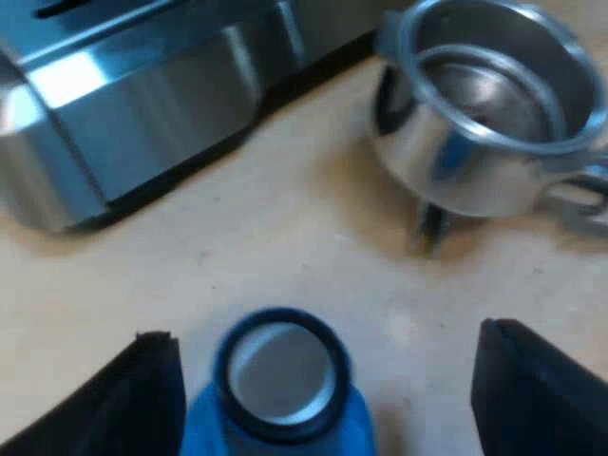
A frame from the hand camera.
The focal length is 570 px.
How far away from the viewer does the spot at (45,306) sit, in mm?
Maybe 178 mm.
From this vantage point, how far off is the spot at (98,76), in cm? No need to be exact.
Roughly 16 cm from the viewpoint.
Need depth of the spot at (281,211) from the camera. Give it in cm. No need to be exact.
20 cm.
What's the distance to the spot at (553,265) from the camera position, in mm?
That's 200 mm.
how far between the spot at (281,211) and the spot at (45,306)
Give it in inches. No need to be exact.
3 in
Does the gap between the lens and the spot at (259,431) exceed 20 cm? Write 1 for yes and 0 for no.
0
